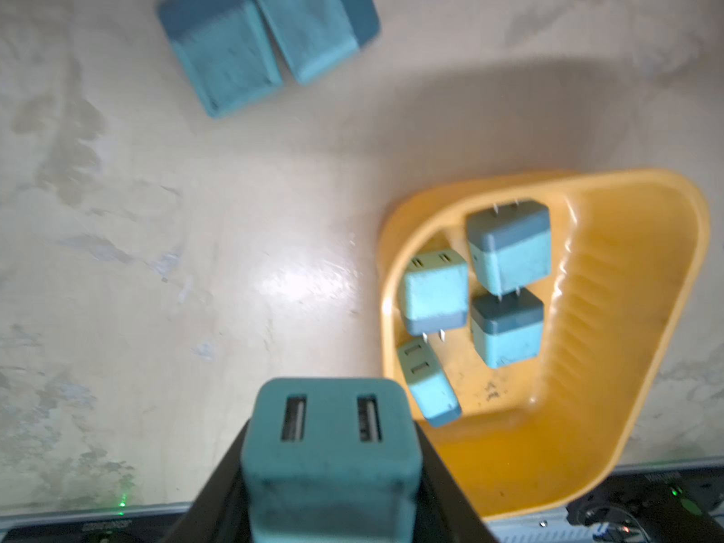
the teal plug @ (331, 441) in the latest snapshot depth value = 6.9 centimeters
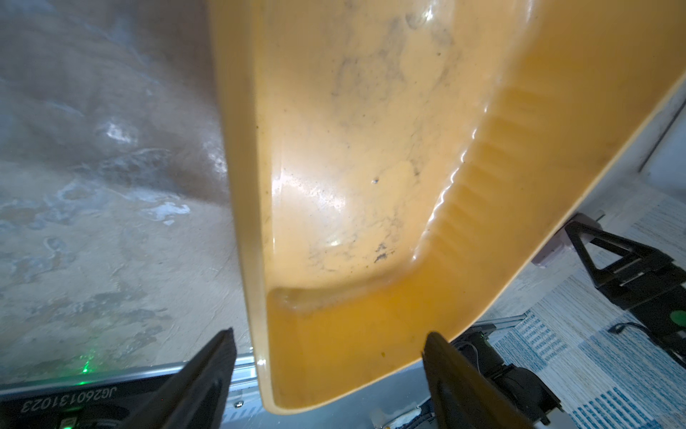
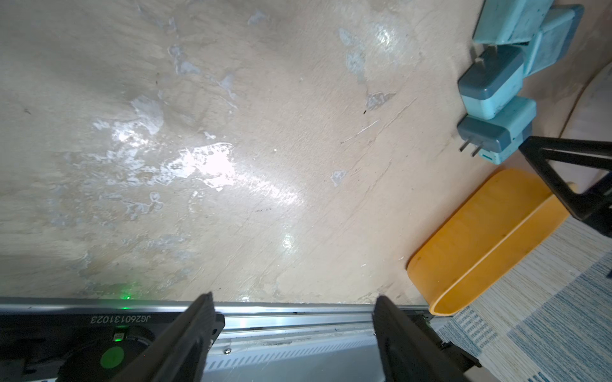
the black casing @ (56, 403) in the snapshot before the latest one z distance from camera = 15.0 centimeters
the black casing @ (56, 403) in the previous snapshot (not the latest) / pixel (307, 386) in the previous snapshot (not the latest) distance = 15.8 centimeters
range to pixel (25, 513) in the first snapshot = 26.9 centimeters
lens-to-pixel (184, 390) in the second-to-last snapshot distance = 6.4 centimeters
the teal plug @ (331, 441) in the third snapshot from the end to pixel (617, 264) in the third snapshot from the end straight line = 22.2 centimeters
